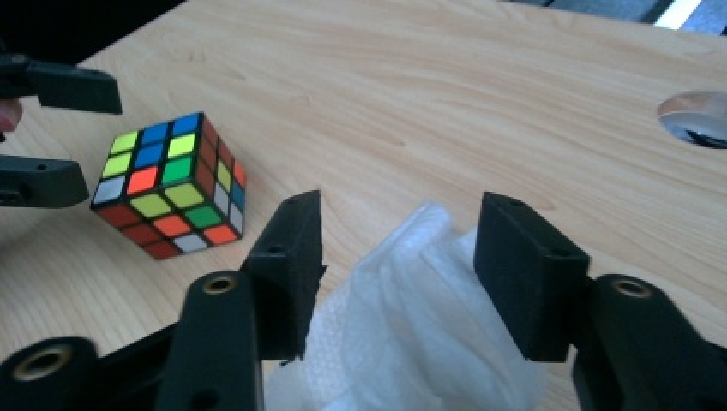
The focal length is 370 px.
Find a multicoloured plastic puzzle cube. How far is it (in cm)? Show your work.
Position in the image: (170, 192)
Endpoints: (95, 210), (242, 169)
Apparent size = √((242 - 95)² + (210 - 169)²) = 153 px
Real size ≈ 8.3 cm
Distance from the camera = focal length × real size / apparent size = 370 × 8.3 / 153 = 20.1 cm
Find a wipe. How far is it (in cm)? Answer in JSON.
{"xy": [412, 350], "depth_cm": 14.7}
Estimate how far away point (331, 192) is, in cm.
23.2
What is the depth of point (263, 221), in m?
0.229
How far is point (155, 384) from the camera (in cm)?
6.2
